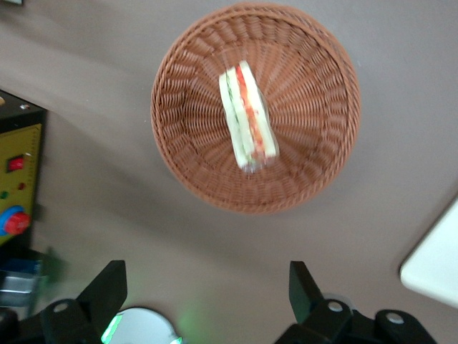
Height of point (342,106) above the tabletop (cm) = 4
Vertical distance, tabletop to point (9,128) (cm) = 8
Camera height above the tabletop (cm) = 45
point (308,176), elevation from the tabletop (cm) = 4
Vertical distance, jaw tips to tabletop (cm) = 32
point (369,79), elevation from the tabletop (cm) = 0
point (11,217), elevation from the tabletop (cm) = 7
